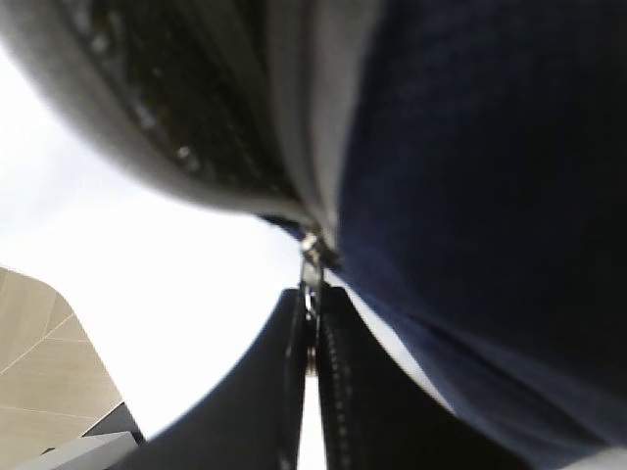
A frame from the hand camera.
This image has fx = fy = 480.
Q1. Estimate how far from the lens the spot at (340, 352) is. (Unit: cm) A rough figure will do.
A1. approx. 9 cm

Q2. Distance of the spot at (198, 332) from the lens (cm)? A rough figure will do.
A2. approx. 19 cm

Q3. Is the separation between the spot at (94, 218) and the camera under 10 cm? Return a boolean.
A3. false

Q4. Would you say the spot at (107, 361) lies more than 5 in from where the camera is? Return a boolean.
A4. true

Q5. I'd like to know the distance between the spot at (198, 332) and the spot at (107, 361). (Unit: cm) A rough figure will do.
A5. approx. 4 cm

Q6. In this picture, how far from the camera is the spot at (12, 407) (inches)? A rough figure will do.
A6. approx. 39 in

